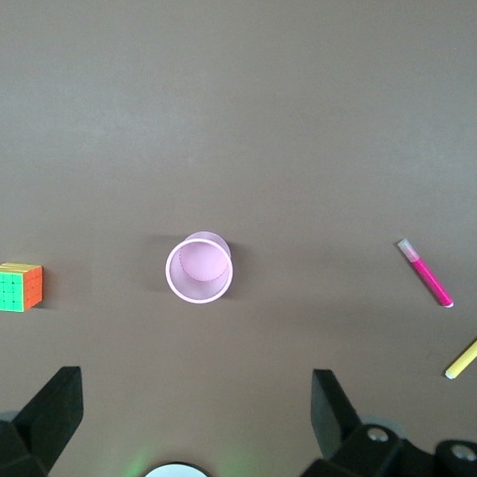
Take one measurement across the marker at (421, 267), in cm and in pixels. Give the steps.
True size ≈ 13.2 cm
Endpoints: (401, 240), (450, 306)
Size in the image = √((450 − 401)² + (306 − 240)²) = 82 px
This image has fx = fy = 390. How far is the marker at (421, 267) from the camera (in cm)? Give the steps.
Distance from the camera = focal length × true size ÷ size in the image = 390 × 13.2 ÷ 82 = 62.8 cm
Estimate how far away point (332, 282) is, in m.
0.617
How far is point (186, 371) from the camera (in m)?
0.651
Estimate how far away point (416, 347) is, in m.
0.629
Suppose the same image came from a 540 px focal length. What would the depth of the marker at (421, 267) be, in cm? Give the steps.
Distance from the camera = focal length × true size ÷ size in the image = 540 × 13.2 ÷ 82 = 86.9 cm
